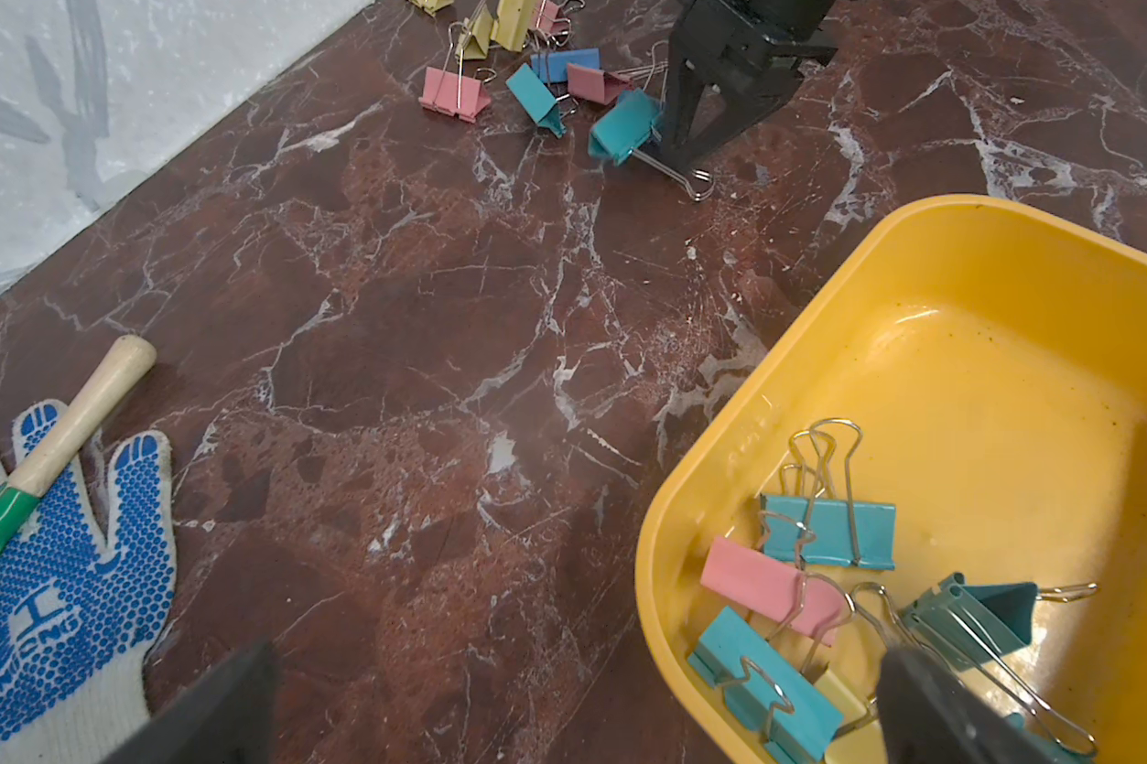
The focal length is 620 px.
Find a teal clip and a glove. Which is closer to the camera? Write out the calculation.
Teal clip: at (623, 126), depth ≈ 39.5 cm
Glove: at (10, 595), depth ≈ 29.2 cm
Compare the depths: 29.2 < 39.5
Answer: glove
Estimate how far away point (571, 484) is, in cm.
29.6
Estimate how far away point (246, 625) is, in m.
0.277
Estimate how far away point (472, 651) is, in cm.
26.0
